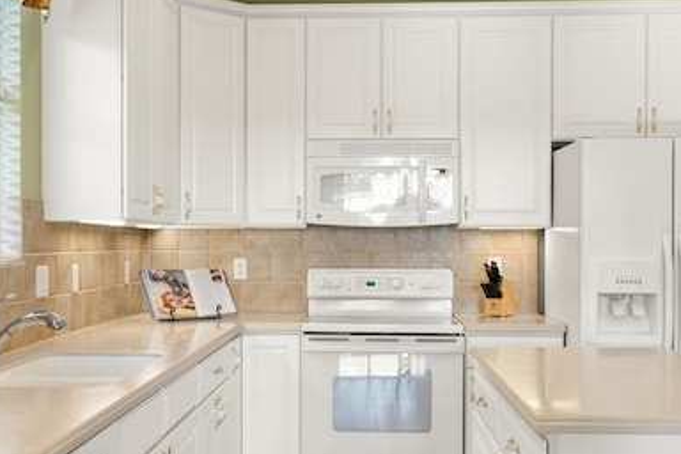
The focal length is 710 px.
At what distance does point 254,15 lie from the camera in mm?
3714

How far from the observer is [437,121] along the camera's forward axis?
370 centimetres

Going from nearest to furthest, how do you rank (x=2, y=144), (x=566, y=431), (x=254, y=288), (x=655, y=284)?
1. (x=566, y=431)
2. (x=2, y=144)
3. (x=655, y=284)
4. (x=254, y=288)

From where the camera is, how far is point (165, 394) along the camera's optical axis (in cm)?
210

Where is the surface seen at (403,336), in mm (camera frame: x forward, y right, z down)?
(3323, 295, 514)

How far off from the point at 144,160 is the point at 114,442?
1562 millimetres

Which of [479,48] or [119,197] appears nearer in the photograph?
[119,197]

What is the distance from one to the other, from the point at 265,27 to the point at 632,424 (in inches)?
112

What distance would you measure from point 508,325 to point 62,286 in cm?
202

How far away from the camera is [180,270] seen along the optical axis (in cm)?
359

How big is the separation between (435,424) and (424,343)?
386 mm

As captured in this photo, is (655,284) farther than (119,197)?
Yes

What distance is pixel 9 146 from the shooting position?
8.22 ft

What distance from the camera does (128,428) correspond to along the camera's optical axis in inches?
69.3

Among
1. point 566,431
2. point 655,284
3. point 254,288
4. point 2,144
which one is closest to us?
point 566,431

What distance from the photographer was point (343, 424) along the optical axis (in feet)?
10.9

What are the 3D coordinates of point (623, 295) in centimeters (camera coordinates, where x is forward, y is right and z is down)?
(328, 130, 32)

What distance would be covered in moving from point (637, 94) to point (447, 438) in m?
1.99

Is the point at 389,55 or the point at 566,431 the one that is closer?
the point at 566,431

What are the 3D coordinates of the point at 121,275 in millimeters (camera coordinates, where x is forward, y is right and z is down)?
(3545, -1108, 247)

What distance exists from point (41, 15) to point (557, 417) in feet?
7.68

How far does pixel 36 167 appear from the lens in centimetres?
267

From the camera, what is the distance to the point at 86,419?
145 cm
